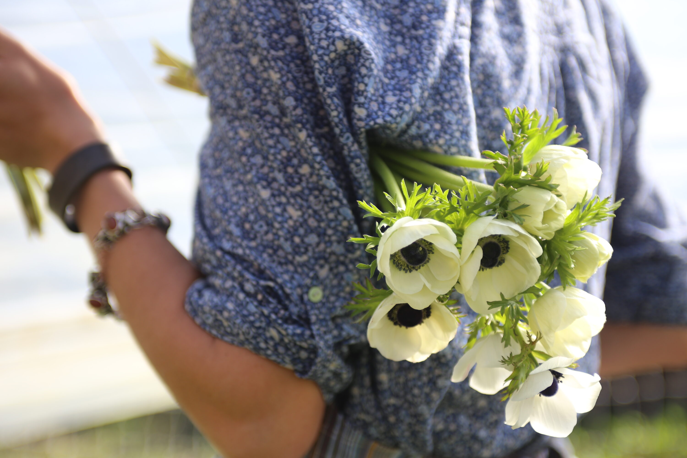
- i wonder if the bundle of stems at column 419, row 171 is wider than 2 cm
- yes
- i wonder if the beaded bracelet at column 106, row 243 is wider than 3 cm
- yes
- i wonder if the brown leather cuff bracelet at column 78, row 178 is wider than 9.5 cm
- no
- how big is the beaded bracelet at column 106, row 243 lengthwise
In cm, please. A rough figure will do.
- 9 cm
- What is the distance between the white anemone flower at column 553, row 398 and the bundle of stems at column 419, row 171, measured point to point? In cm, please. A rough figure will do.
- 18 cm
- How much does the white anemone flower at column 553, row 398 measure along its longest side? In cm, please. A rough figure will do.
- 6 cm
